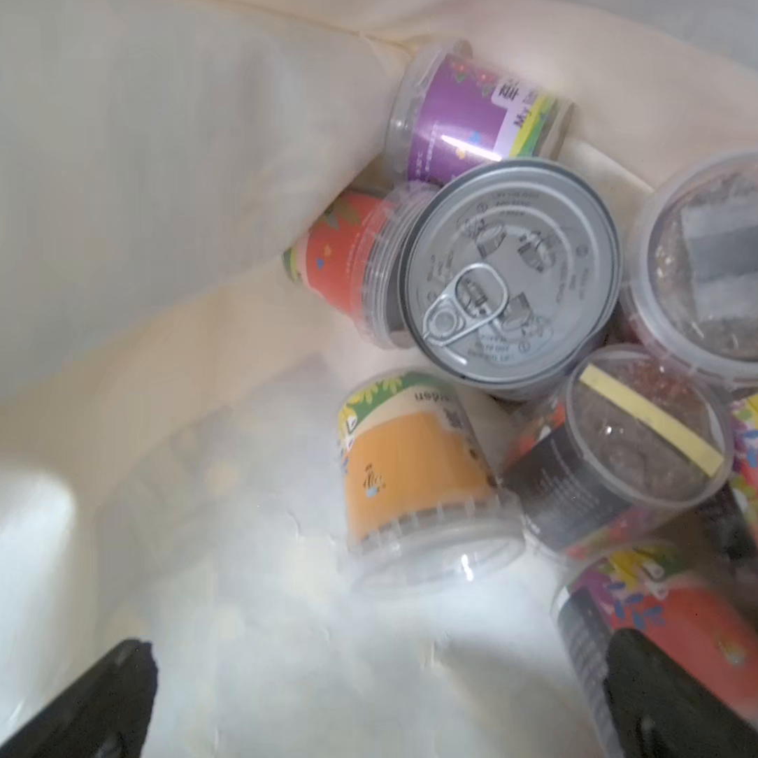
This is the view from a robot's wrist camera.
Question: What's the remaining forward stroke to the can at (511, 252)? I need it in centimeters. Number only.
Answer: 11.3

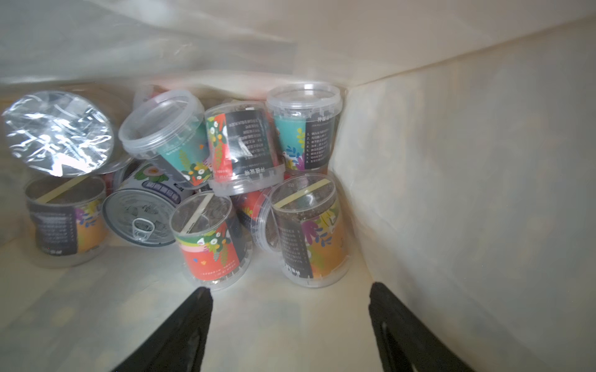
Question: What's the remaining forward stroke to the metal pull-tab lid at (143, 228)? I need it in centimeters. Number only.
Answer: 10.4

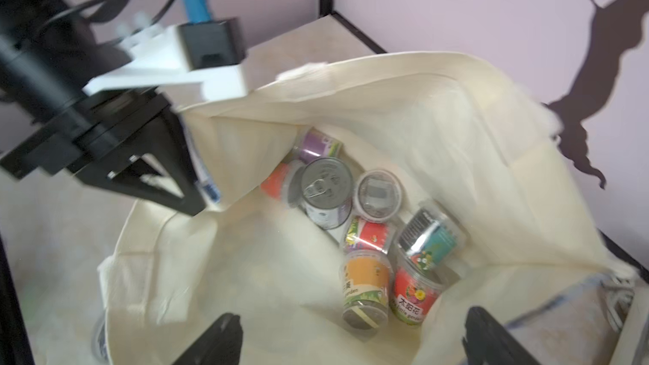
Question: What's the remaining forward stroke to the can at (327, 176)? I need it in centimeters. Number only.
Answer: 29.8

